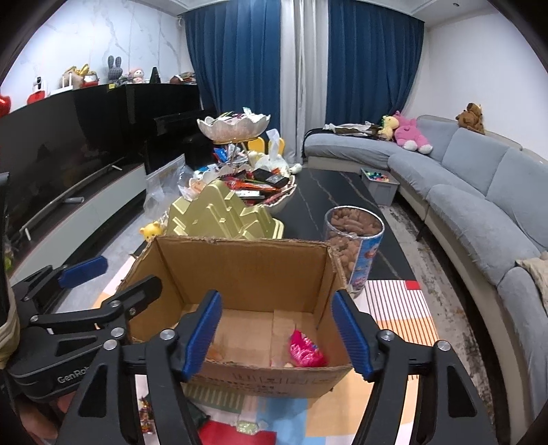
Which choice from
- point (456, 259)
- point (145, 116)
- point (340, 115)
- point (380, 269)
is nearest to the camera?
point (380, 269)

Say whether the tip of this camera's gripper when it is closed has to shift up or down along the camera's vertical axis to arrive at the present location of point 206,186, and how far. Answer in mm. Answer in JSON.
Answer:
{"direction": "up", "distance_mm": 108}

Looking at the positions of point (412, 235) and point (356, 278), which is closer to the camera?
point (356, 278)

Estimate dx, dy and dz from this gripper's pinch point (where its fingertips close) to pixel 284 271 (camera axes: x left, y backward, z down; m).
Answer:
(-0.008, -0.139, 0.009)

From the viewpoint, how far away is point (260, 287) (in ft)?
0.96

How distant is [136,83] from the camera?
1.13 meters

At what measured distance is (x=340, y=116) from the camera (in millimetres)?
2170

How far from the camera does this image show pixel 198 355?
0.08m

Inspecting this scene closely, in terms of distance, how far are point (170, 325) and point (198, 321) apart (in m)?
0.25

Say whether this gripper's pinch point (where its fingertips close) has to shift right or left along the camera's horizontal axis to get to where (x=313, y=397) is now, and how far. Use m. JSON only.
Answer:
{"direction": "right", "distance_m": 0.046}

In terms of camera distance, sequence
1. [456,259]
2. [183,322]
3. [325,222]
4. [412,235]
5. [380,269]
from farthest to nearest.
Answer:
1. [412,235]
2. [456,259]
3. [380,269]
4. [325,222]
5. [183,322]

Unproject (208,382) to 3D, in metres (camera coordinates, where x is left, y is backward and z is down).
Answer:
(0.076, -0.184, 0.163)

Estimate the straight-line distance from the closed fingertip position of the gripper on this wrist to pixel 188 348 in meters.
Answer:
0.07

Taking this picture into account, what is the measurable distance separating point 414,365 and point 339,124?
267.9 centimetres

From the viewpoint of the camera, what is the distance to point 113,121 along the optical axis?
45.60 inches

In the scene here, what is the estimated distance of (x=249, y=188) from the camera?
0.47 metres

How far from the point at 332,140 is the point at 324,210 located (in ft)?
4.43

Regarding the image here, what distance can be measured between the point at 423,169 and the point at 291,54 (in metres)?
1.93

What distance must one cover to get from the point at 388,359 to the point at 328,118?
265.8 centimetres

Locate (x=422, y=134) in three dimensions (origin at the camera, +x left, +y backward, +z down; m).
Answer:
(-1.629, -1.754, -1.142)

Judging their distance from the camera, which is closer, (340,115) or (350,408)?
(350,408)

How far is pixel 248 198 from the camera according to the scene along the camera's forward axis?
1.456ft

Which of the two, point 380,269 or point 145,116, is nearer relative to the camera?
point 380,269

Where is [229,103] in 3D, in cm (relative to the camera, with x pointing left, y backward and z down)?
(56.4, -213.2, -158.0)

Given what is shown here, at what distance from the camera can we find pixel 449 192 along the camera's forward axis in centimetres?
81.1

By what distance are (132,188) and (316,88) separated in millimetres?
2208

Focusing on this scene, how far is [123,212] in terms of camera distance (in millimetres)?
1239
